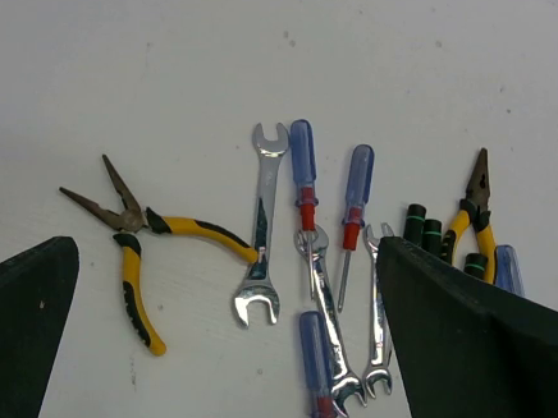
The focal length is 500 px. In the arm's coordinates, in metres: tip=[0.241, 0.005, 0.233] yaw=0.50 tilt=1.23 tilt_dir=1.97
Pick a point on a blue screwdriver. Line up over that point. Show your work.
Blue screwdriver: at (362, 156)
Where the gripper would land: (150, 316)
Error right in the picture ≈ 0.188 m
Error up in the picture ≈ 0.149 m
Picture right, in the arm's axes = (cos(yaw), sin(yaw)) = (cos(0.50), sin(0.50)) = (0.878, 0.479)
Picture up, in the arm's axes = (-sin(yaw), cos(yaw)) = (-0.479, 0.878)
Move = error right × picture right + error up × picture up = 0.188 × (0.878, 0.479) + 0.149 × (-0.479, 0.878) = (0.094, 0.221) m
Goal = tip + move = (0.241, 0.005) + (0.094, 0.221) = (0.335, 0.226) m
Length of the move = √(0.094² + 0.221²) = 0.240 m
Lined up before moving (within 0.02 m)? 0.240 ≥ 0.02, so no
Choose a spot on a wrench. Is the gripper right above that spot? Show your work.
Wrench: at (257, 288)
Where the gripper would land: (150, 316)
Error right in the picture ≈ 0.085 m
Error up in the picture ≈ 0.025 m
Picture right, in the arm's axes = (cos(yaw), sin(yaw)) = (cos(0.50), sin(0.50)) = (0.878, 0.479)
Picture up, in the arm's axes = (-sin(yaw), cos(yaw)) = (-0.479, 0.878)
Move = error right × picture right + error up × picture up = 0.085 × (0.878, 0.479) + 0.025 × (-0.479, 0.878) = (0.063, 0.063) m
Goal = tip + move = (0.241, 0.005) + (0.063, 0.063) = (0.304, 0.068) m
Length of the move = √(0.063² + 0.063²) = 0.089 m
Lined up (within 0.02 m)? 0.089 ≥ 0.02, so no
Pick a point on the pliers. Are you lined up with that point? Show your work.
Pliers: at (132, 220)
Where the gripper would land: (150, 316)
Error right in the picture ≈ -0.018 m
Error up in the picture ≈ 0.072 m
Picture right, in the arm's axes = (cos(yaw), sin(yaw)) = (cos(0.50), sin(0.50)) = (0.878, 0.479)
Picture up, in the arm's axes = (-sin(yaw), cos(yaw)) = (-0.479, 0.878)
Move = error right × picture right + error up × picture up = -0.018 × (0.878, 0.479) + 0.072 × (-0.479, 0.878) = (-0.050, 0.055) m
Goal = tip + move = (0.241, 0.005) + (-0.050, 0.055) = (0.191, 0.060) m
Length of the move = √((-0.050)² + 0.055²) = 0.074 m
Lined up (within 0.02 m)? 0.074 ≥ 0.02, so no
